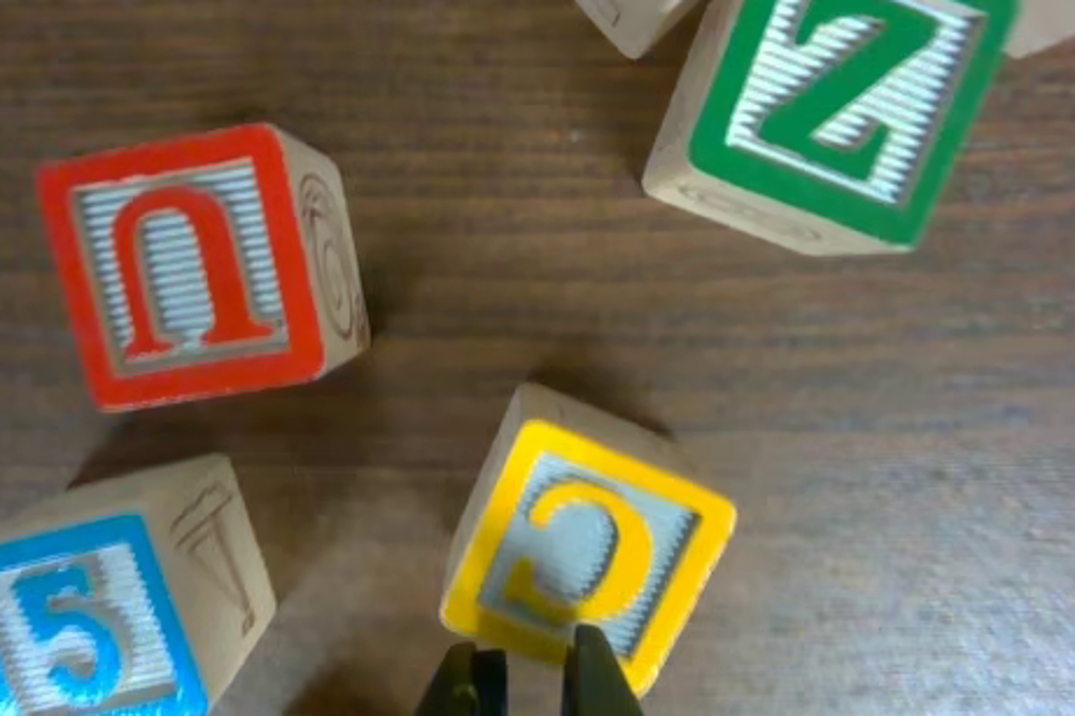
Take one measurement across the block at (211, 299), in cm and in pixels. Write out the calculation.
Physical size ≈ 3.0 cm
Edge pixels: (181, 137), (229, 392)
Size in pixels = sqrt((229 - 181)^2 + (392 - 137)^2) = 259 px
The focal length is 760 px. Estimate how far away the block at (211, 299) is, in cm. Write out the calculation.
Depth = focal length * physical size / size in pixels = 760 * 3.0 / 259 = 8.8 cm
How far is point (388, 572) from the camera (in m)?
0.130
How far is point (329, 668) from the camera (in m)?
0.134
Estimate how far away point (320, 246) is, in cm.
9.8
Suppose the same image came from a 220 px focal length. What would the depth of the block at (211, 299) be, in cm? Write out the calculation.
Depth = focal length * physical size / size in pixels = 220 * 3.0 / 259 = 2.5 cm
